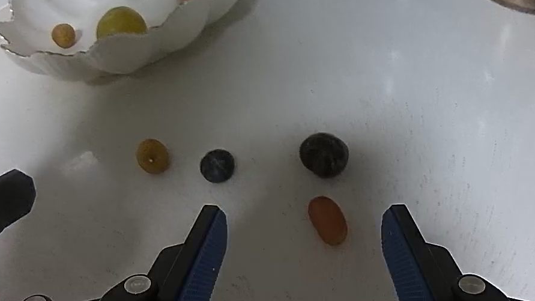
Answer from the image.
Assuming the reddish oval fruit at <326, 216> stays put, should the dark blue fruit at <323, 154> be carried down or up in the picture to reach it?

Down

is a 4cm opening between the fingers too small for the dark blue fruit at <323, 154>? Write 1 for yes and 0 for no.

0

